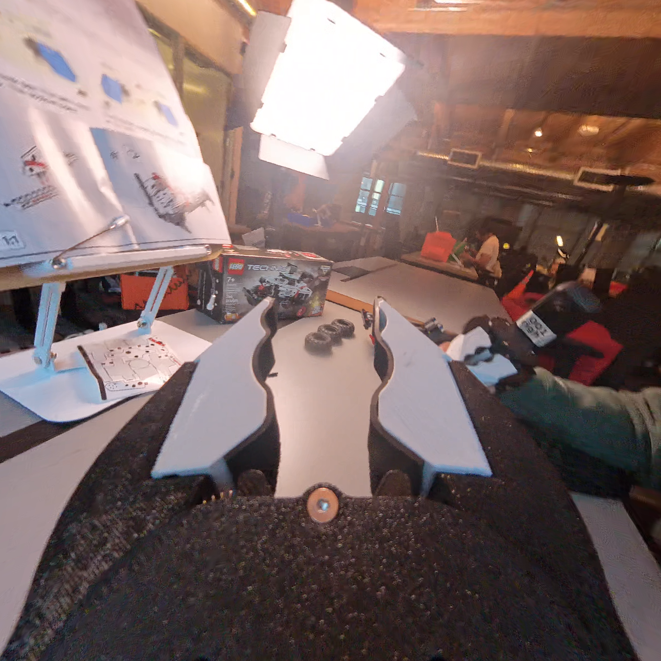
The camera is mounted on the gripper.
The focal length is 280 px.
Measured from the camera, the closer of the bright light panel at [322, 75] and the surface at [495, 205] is the bright light panel at [322, 75].
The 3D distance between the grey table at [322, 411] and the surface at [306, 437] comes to 6 cm.
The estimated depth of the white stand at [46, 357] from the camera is 32 cm.
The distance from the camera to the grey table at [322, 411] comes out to 39 cm.
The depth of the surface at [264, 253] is 58 cm.
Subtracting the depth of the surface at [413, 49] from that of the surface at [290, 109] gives -290 cm.
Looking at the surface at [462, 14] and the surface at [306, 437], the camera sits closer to the surface at [306, 437].
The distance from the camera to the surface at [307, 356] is 52 cm.
